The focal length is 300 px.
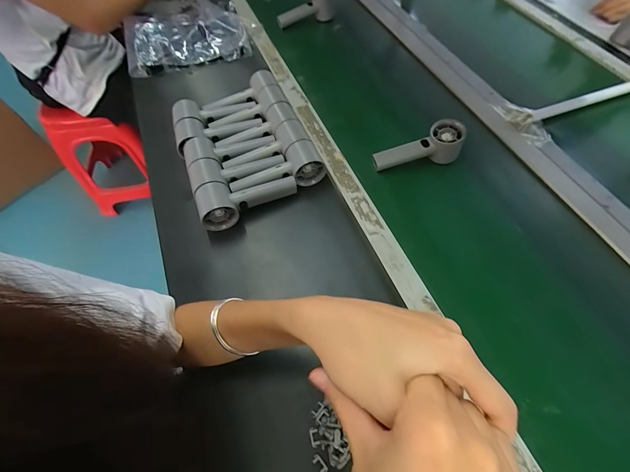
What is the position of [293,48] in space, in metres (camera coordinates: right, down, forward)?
(-0.052, -0.460, 0.748)

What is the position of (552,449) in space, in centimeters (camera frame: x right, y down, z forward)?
(26.7, 24.1, 34.2)

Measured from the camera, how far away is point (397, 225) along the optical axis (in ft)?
1.829

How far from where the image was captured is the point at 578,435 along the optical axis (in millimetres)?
346

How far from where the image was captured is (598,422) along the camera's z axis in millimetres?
349

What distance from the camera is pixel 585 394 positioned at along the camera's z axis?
0.361 m

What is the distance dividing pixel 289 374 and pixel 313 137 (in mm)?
424

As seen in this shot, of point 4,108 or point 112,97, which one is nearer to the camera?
point 112,97

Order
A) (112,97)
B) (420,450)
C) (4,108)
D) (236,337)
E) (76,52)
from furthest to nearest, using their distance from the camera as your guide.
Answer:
(4,108)
(112,97)
(76,52)
(236,337)
(420,450)

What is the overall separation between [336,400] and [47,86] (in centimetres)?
116.2

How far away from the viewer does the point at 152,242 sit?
150.0 centimetres

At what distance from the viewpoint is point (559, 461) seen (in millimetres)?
337

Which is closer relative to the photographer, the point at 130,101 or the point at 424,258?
the point at 424,258

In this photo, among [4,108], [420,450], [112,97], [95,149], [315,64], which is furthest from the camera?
[95,149]

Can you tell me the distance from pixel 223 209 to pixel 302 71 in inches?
17.36

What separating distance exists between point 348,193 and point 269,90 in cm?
25.3

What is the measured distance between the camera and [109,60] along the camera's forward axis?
3.046 feet

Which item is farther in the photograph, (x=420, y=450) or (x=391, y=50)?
(x=391, y=50)

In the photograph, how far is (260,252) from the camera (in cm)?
48.7

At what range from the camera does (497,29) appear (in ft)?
3.324

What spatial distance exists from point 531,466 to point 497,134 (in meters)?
0.545

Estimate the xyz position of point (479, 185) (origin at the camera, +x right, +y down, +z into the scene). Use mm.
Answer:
(304, -94, 563)

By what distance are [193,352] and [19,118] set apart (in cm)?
140.5
